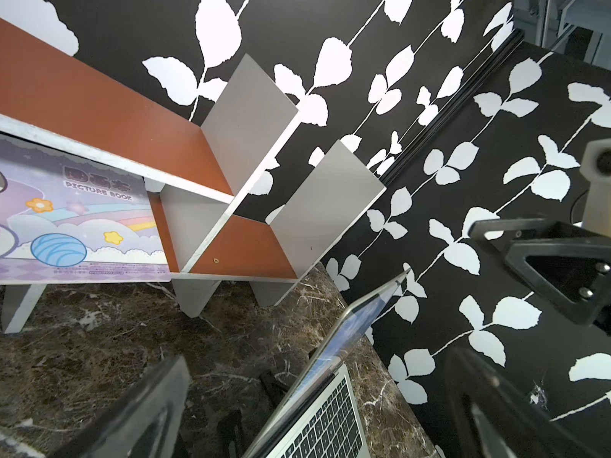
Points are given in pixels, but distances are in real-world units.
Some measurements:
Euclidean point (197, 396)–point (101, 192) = 287 millimetres
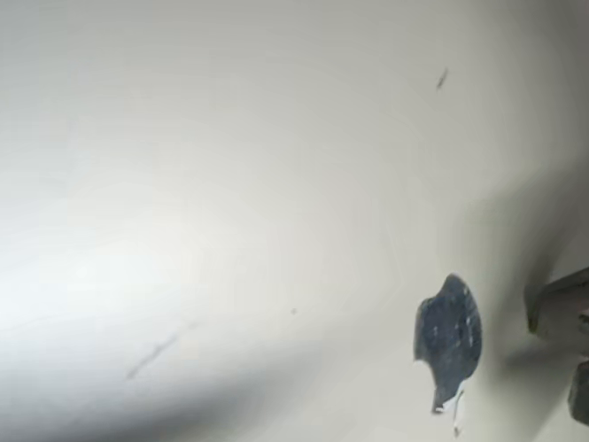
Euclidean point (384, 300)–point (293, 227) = 32 millimetres
